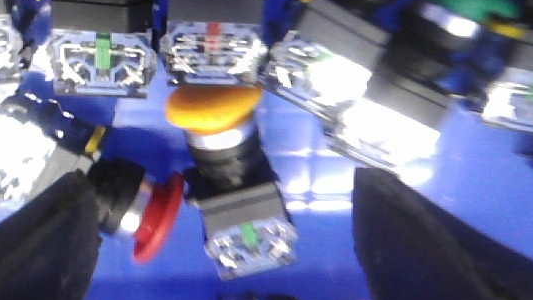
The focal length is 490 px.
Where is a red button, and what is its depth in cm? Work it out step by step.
Location: (159, 218)
Opposite edges: (141, 262), (176, 173)
Apparent size = √((176 - 141)² + (262 - 173)²) = 96 px
Physical size ≈ 3.5 cm
Depth = focal length × physical size / apparent size = 490 × 3.5 / 96 = 17.9 cm
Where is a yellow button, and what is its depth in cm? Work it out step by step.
Location: (212, 106)
Opposite edges: (165, 110), (254, 110)
Apparent size = 254 - 165 = 89 px
Physical size ≈ 3.2 cm
Depth = focal length × physical size / apparent size = 490 × 3.2 / 89 = 17.6 cm
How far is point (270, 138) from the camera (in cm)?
20.9
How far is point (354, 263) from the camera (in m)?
0.23
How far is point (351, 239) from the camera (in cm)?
22.4
